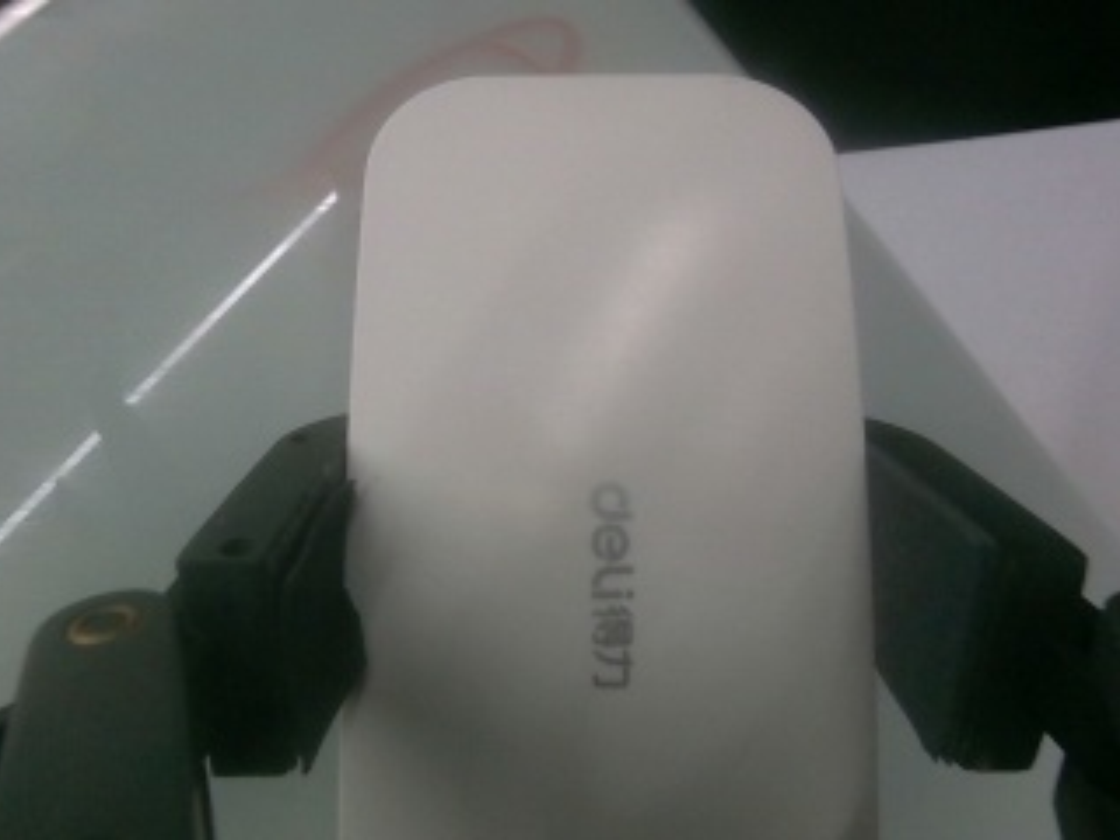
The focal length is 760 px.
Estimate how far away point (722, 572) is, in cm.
8.7
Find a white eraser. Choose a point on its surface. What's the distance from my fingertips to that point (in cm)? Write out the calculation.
Where the fingertips would meet: at (586, 470), depth ≈ 11.4 cm
White eraser: at (603, 470), depth ≈ 9.0 cm
Forward = object depth - fingertip depth = 9.0 - 11.4 = -2.4 cm
Right of the fingertips ≈ 0.0 cm
Down from the fingertips ≈ -0.2 cm
Distance = √(forward² + right² + down²) = √((-2.4)² + 0.0² + (-0.2)²) = 2.4 cm
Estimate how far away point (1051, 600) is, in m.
0.069
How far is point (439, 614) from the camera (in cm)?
8.9
